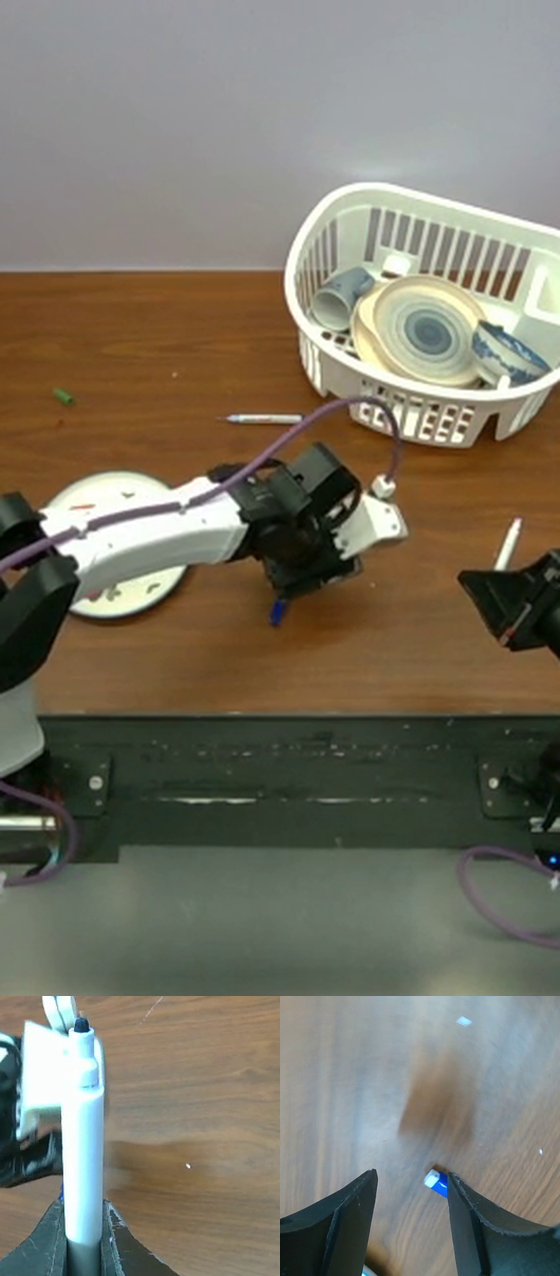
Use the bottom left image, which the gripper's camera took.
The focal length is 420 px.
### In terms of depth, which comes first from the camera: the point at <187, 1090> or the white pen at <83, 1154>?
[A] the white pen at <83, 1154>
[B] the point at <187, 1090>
A

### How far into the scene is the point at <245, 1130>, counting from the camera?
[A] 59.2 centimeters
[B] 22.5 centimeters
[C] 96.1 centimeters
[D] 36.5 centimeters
D

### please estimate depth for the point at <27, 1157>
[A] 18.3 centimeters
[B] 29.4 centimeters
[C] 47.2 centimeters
B

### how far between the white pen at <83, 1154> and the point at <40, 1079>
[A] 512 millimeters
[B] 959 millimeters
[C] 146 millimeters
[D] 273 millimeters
C

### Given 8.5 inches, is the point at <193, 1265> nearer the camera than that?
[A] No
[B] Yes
A

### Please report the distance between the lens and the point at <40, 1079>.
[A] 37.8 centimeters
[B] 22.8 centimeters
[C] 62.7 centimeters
B

